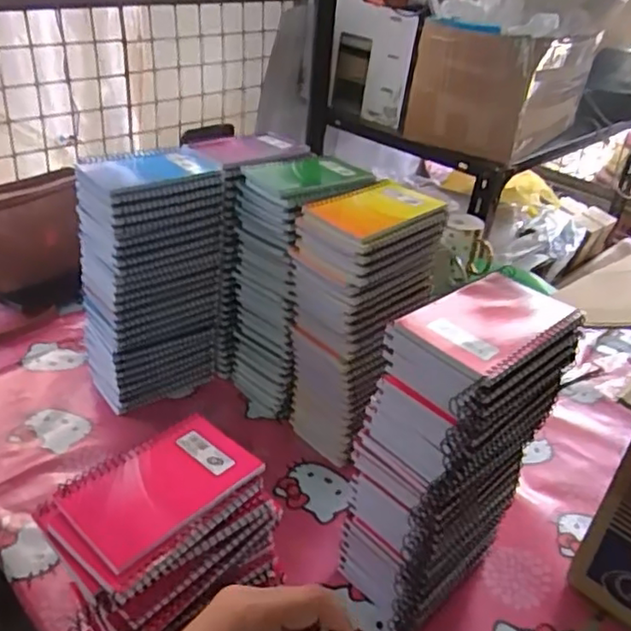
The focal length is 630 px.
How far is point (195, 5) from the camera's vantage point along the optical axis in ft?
3.81

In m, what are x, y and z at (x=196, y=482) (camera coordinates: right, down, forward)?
(-0.088, 0.123, 0.467)

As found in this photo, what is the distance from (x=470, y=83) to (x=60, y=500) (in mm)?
973

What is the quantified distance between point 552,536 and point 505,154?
712mm

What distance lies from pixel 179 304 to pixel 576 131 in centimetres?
106.4

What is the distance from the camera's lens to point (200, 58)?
1.22m

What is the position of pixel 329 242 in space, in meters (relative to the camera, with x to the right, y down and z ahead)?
(0.012, -0.069, 0.600)

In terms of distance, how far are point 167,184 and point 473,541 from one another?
44.9 centimetres

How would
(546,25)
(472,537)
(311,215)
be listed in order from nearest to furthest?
1. (472,537)
2. (311,215)
3. (546,25)

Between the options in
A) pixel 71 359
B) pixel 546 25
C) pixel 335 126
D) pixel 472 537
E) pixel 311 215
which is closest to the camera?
pixel 472 537

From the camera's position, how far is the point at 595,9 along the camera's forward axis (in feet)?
3.55

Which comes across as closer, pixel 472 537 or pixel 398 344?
pixel 398 344

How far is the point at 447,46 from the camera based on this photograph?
110.1 cm

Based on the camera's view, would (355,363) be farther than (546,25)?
No

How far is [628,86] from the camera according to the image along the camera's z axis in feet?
4.91

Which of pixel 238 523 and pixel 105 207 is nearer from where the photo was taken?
pixel 238 523

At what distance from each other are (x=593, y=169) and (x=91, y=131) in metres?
1.50

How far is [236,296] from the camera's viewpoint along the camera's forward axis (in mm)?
776

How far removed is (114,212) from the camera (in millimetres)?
624

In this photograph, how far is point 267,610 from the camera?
1.108ft

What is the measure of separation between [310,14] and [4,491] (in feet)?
3.58

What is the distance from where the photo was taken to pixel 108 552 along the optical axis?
0.41 meters

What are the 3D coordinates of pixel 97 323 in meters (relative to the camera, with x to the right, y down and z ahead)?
(-0.248, 0.009, 0.716)
